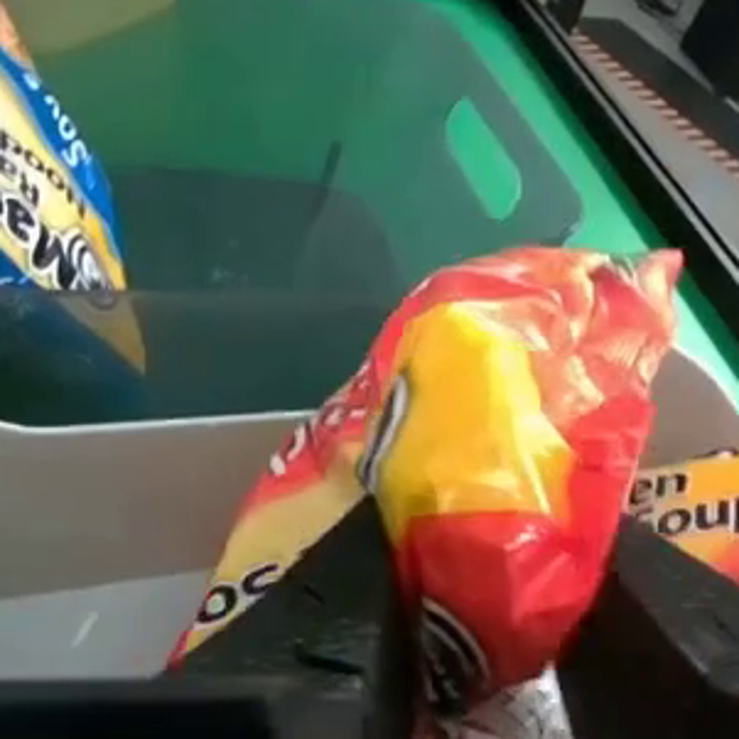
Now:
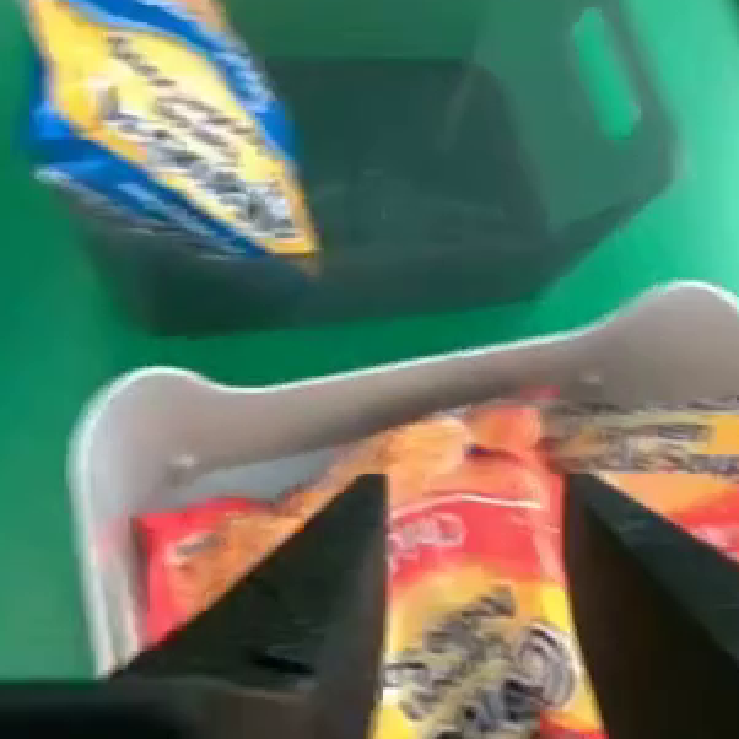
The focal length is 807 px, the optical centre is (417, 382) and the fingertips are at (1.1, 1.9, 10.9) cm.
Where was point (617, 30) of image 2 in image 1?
[493, 109]
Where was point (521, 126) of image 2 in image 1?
[391, 241]
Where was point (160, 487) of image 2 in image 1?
out of view
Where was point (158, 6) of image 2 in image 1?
out of view
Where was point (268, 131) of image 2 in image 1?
[80, 184]
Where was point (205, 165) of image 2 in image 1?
out of view
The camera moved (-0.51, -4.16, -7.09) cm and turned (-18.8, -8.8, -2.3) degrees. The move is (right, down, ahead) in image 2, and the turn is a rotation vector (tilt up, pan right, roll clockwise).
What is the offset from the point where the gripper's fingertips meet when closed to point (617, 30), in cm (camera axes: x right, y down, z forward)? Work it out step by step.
In image 1: (493, 109)
Lens distortion: small
Without the rotation = (493, 109) rotated by (18.8, 8.8, 2.3) degrees = (670, -246)
Parallax in y = -246 − 30 = -276 px
Pixels from centre = -246 − 382 = -628 px
Depth = (focal length × move down − pixels from centre × move ahead) / parallax = (807 × (-4.16) − (-628) × (-7.09)) / (-276) = (-3357.12 − 4452.52) / (-276) = -7809.64 / (-276) = 28.3 cm
Right of the camera = (x − centre x) × depth / focal length = (617 − 417) × 28.3 / 807 = 7.0 cm
Down from the camera = (y − centre y) × depth / focal length = (30 − 382) × 28.3 / 807 = -12.3 cm
Offset = (right, down, depth) − fingertips = (7.0, -12.3, 28.3) − (1.1, 1.9, 10.9) = (5.9, -14.2, 17.4) cm
Between the fingers? no
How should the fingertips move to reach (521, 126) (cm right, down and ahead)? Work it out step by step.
In image 1: (391, 241)
Lens distortion: small
Without the rotation = (391, 241) rotated by (18.8, 8.8, 2.3) degrees = (533, -61)
Parallax in y = -61 − 126 = -187 px
Pixels from centre = -61 − 382 = -443 px
Depth = (focal length × move down − pixels from centre × move ahead) / parallax = (807 × (-4.16) − (-443) × (-7.09)) / (-187) = (-3357.12 − 3140.87) / (-187) = -6497.99 / (-187) = 34.7 cm
Right of the camera = (x − centre x) × depth / focal length = (521 − 417) × 34.7 / 807 = 4.5 cm
Down from the camera = (y − centre y) × depth / focal length = (126 − 382) × 34.7 / 807 = -11.0 cm
Offset = (right, down, depth) − fingertips = (4.5, -11.0, 34.7) − (1.1, 1.9, 10.9) = (3.4, -12.9, 23.8) cm
Between the fingers? no
